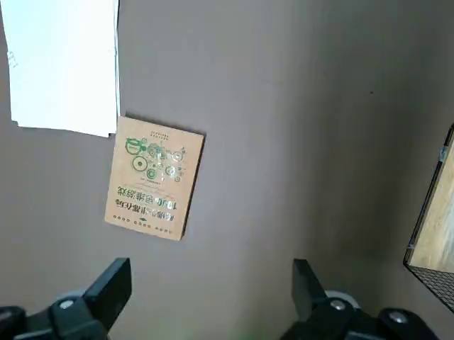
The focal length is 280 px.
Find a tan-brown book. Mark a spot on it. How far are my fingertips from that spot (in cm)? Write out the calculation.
Where the fingertips would meet: pixel (213, 263), depth ≈ 15.6 cm
Tan-brown book: pixel (154, 163), depth ≈ 55.5 cm
Forward = object depth − fingertip depth = 55.5 − 15.6 = 39.9 cm
Right of the fingertips ≈ -13.9 cm
Down from the fingertips ≈ -7.2 cm
Total distance = √(forward² + right² + down²) = √(39.9² + (-13.9)² + (-7.2)²) = 42.9 cm
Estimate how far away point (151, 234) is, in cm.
60.5
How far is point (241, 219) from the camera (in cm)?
58.2
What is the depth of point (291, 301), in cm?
61.9
